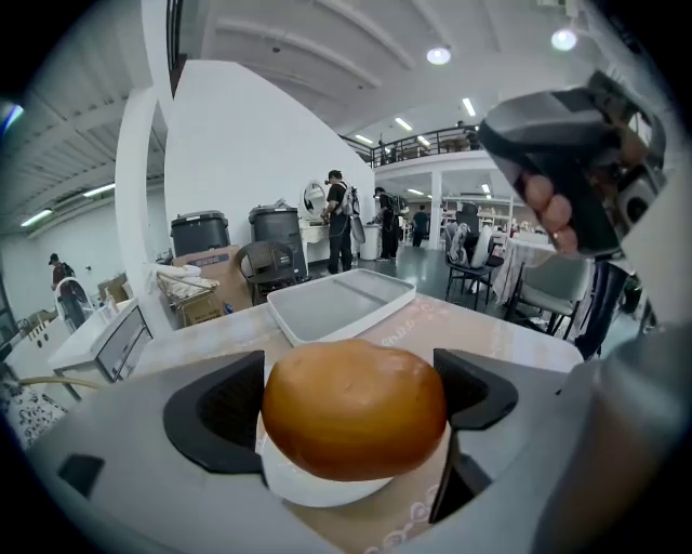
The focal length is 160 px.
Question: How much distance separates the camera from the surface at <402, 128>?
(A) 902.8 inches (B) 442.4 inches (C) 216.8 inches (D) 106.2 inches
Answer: C

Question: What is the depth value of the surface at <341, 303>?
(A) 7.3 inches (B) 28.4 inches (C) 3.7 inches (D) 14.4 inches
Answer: D

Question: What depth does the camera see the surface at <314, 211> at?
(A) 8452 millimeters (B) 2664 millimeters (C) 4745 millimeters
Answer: B

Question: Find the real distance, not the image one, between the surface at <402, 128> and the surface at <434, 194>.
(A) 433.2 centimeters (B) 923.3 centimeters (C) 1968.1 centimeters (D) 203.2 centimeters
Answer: A

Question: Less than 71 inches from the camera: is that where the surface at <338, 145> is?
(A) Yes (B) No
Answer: B

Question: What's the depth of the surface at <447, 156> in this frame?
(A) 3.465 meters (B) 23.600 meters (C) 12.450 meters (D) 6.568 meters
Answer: A

